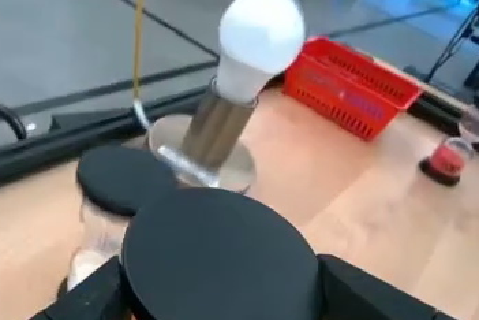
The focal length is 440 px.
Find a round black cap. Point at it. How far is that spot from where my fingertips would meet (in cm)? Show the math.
Where the fingertips would meet: at (220, 271), depth: about 11.0 cm
Round black cap: at (220, 264), depth: about 9.5 cm
Forward = object depth - fingertip depth = 9.5 - 11.0 = -1.5 cm
Right of the fingertips: about -0.1 cm
Down from the fingertips: about -0.4 cm
Distance = sqrt(forward^2 + right^2 + down^2) = sqrt((-1.5)^2 + (-0.1)^2 + (-0.4)^2) = 1.6 cm
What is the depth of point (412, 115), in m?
0.633
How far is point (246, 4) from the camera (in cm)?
28.7
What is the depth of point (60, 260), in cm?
27.7
